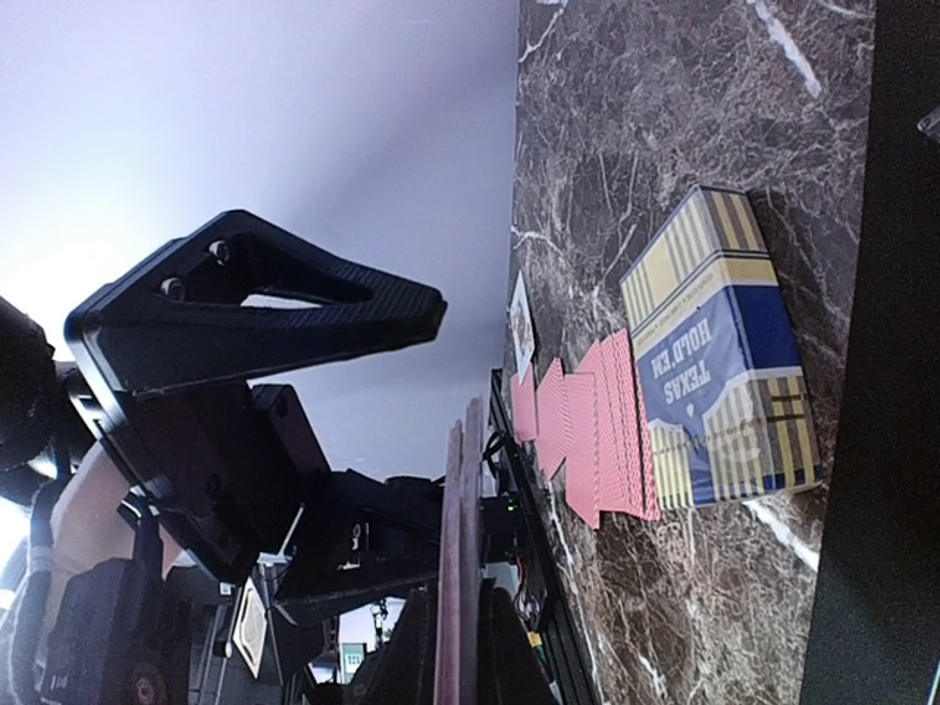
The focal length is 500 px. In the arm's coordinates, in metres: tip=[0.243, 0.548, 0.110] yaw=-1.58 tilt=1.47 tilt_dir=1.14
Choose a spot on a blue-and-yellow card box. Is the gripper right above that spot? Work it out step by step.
Blue-and-yellow card box: pixel (716, 356)
Spot straight below the gripper: (818, 544)
Error right in the image ≈ -0.028 m
Error up in the image ≈ 0.050 m
Image right, in the arm's axes = (cos(yaw), sin(yaw)) = (cos(-1.58), sin(-1.58)) = (-0.009, -1.000)
Image up, in the arm's axes = (-sin(yaw), cos(yaw)) = (1.000, -0.009)
Move = error right · image right + error up · image up = -0.028 · (-0.009, -1.000) + 0.050 · (1.000, -0.009) = (0.050, 0.028) m
Goal = tip + move = (0.243, 0.548) + (0.050, 0.028) = (0.293, 0.576) m
Distance to move = √(0.050² + 0.028²) = 0.057 m
Lined up (within 0.02 m)? 0.057 ≥ 0.02, so no
